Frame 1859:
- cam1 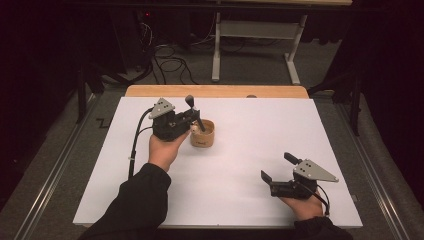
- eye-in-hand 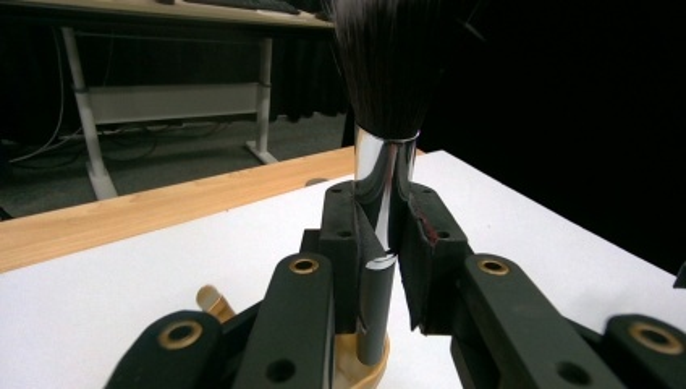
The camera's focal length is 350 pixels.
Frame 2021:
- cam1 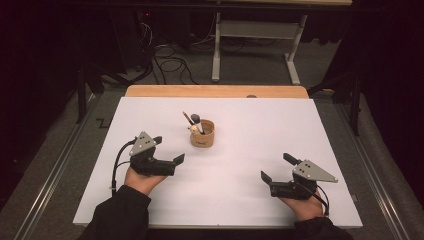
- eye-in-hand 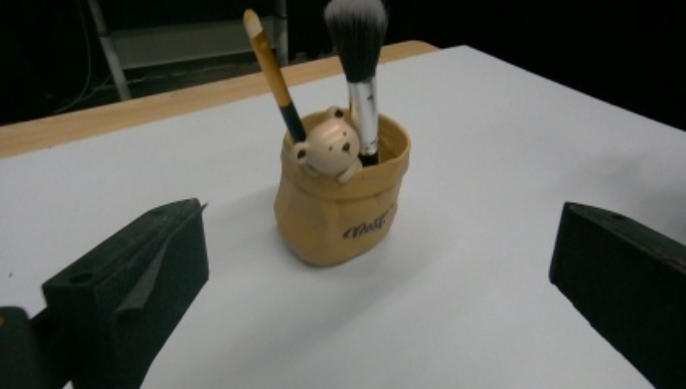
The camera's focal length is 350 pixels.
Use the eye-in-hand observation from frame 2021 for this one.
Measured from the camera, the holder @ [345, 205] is twenty centimetres away.
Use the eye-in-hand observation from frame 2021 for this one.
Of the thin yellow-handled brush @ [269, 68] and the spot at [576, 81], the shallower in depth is the thin yellow-handled brush @ [269, 68].
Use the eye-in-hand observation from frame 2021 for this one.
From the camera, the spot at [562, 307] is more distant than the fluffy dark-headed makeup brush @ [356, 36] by nine centimetres.
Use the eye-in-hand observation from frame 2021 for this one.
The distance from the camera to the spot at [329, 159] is seventeen centimetres.
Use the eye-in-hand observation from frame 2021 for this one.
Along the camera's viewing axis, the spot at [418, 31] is one hundred forty-four centimetres out.
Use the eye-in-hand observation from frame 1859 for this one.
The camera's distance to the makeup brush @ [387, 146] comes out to eight centimetres.
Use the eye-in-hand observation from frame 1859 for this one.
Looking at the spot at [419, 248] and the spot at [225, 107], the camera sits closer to the spot at [419, 248].
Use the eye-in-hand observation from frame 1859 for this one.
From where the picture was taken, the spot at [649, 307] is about thirty-six centimetres away.
